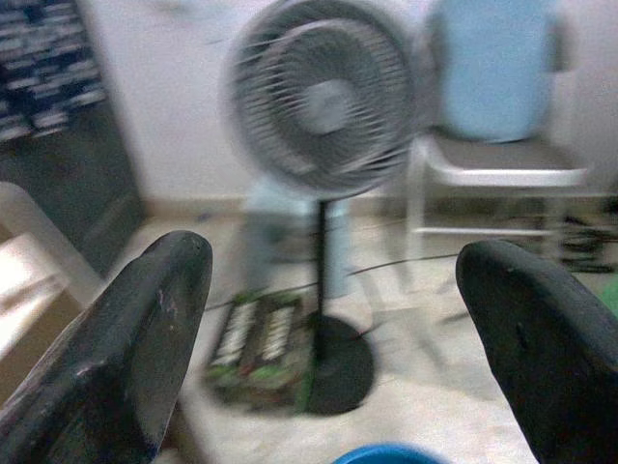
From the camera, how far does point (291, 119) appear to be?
514 millimetres

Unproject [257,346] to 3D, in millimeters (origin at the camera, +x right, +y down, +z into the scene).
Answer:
(-109, 237, 819)

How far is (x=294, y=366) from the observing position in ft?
2.58

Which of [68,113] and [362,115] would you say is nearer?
[362,115]

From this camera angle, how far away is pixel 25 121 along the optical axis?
2.621 feet

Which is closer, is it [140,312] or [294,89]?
[140,312]

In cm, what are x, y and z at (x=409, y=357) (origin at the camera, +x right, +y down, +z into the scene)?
(24.7, 30.4, 96.2)

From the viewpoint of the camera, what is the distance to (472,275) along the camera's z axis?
3.72 inches

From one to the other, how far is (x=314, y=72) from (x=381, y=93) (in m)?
0.09

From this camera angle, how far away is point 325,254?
2.559 feet

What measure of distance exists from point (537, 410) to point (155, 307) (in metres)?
0.07

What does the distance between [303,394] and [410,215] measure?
0.59 meters

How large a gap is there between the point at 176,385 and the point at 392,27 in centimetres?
48.8

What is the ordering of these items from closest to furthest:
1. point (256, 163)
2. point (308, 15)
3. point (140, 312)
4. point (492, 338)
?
point (140, 312)
point (492, 338)
point (308, 15)
point (256, 163)

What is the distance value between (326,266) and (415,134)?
36.7 centimetres

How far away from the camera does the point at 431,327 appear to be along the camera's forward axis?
103.6 cm

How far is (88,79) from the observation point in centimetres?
96.9

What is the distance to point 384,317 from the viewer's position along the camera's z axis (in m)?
1.06

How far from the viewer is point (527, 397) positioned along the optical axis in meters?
0.07

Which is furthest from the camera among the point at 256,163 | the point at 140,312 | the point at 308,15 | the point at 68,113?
the point at 68,113

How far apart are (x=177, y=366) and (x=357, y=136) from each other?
1.546 feet

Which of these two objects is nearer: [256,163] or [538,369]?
[538,369]

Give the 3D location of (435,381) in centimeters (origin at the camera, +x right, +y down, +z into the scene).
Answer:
(29.3, 34.5, 91.0)
